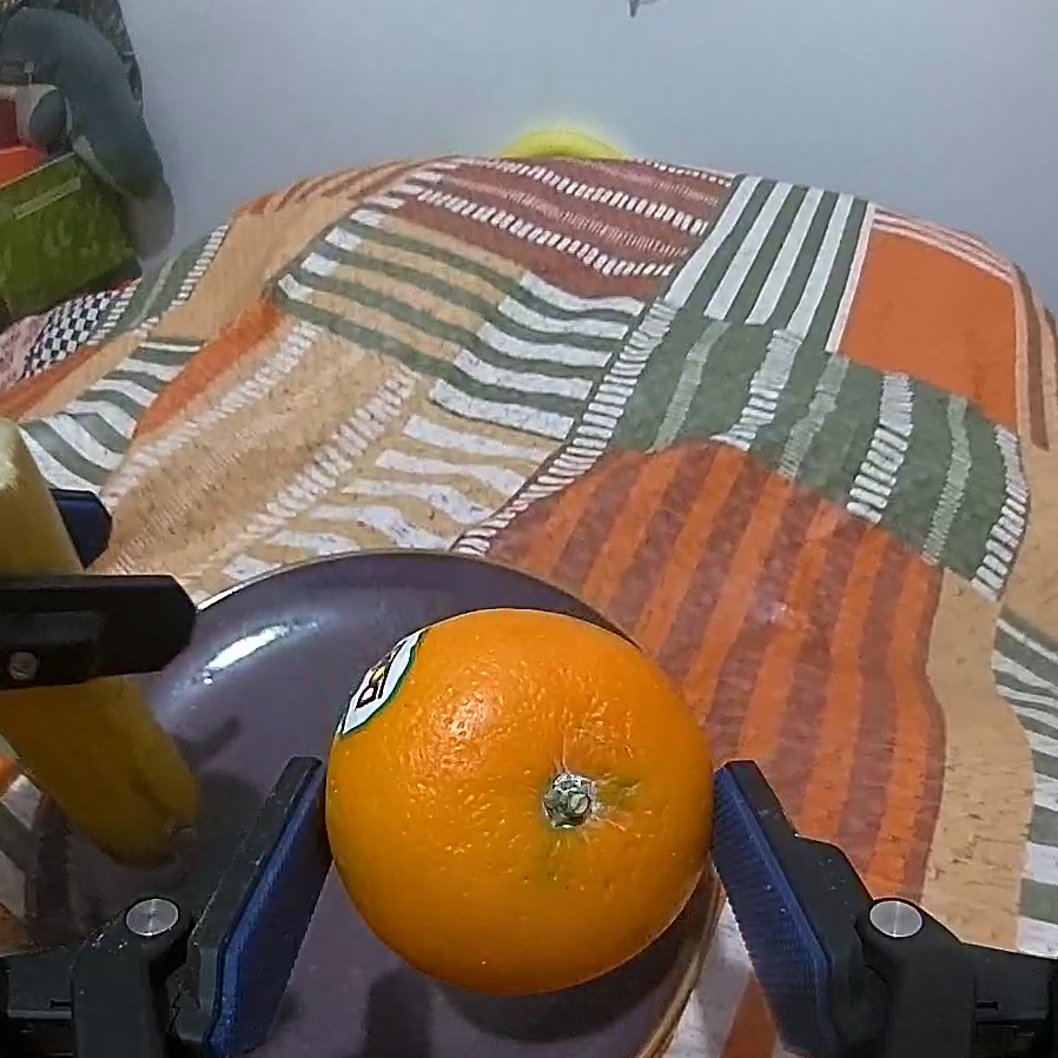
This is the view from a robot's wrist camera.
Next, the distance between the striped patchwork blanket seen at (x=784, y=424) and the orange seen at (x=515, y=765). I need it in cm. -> Looks like 25.1 centimeters.
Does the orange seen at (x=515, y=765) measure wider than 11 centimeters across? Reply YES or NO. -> NO
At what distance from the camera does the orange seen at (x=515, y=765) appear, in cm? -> 9.5 centimeters, roughly.
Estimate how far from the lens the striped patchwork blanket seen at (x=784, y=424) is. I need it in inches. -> Roughly 11.6 inches from the viewpoint.
